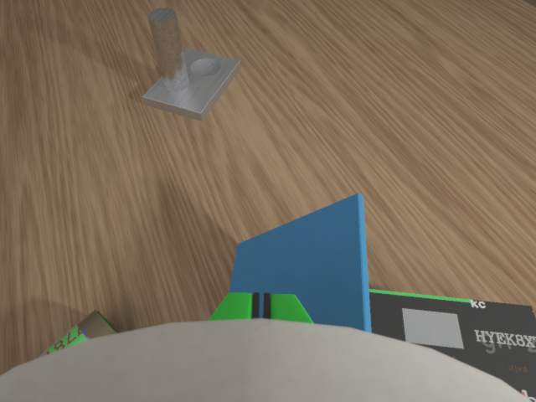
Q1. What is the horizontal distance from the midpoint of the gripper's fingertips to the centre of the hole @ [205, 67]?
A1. 25 centimetres

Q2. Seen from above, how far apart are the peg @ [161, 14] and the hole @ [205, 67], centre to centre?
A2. 3 centimetres

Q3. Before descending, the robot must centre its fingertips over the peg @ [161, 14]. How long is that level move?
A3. 23 centimetres

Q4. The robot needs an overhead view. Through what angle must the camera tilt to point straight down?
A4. 36 deg

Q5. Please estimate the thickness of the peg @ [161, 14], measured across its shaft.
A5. 2 centimetres

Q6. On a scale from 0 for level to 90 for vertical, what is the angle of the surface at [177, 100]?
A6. 0 deg

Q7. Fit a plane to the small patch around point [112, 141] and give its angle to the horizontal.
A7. 0 deg

